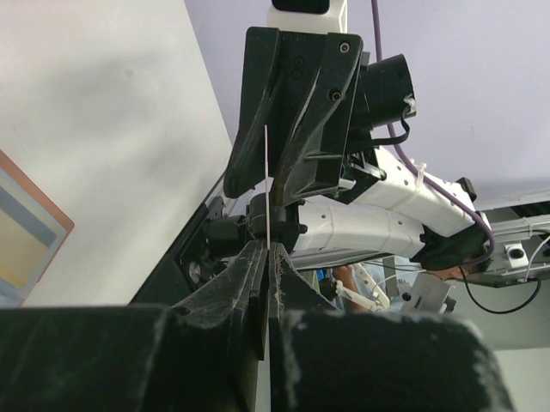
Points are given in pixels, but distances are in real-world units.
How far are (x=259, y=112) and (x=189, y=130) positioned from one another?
14.66 inches

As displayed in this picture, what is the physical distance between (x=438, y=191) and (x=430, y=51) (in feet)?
1.24

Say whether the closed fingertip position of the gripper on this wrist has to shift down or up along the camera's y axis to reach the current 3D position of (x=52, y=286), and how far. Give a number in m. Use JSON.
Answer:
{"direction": "down", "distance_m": 0.044}

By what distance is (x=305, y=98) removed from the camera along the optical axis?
20.7 centimetres

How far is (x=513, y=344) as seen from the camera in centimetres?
216.0

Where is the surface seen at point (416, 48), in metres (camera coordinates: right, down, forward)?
(0.268, -0.314, 0.650)

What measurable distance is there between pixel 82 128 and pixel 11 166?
0.09m

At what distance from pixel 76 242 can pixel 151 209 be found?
0.404ft

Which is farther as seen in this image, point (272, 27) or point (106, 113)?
point (106, 113)

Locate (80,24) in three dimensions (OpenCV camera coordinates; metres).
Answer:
(-0.201, -0.187, 0.336)

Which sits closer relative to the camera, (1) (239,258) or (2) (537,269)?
(1) (239,258)

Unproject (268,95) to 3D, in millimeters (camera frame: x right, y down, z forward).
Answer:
(-6, -72, 212)

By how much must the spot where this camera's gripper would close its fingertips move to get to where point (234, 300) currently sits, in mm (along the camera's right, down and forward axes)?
(-6, 6, -69)

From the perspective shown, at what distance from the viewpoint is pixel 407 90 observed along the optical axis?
0.28m

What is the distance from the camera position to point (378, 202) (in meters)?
0.40

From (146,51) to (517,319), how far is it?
2714 mm

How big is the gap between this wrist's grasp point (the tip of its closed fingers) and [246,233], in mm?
342

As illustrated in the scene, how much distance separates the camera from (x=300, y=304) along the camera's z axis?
7.9 centimetres

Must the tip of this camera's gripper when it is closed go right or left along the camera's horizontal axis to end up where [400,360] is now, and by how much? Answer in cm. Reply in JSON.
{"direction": "right", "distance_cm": 1.6}

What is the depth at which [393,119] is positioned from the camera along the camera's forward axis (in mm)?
294

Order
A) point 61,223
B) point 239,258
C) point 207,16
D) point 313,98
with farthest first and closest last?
1. point 207,16
2. point 61,223
3. point 313,98
4. point 239,258

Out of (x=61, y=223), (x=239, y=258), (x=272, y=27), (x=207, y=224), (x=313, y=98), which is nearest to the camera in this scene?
(x=239, y=258)

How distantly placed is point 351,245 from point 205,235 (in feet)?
0.71

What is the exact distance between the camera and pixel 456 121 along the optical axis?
2.362ft

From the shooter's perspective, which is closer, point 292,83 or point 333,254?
point 292,83

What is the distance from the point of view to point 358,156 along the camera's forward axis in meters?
0.36

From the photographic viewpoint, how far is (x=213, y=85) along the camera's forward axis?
0.70 metres
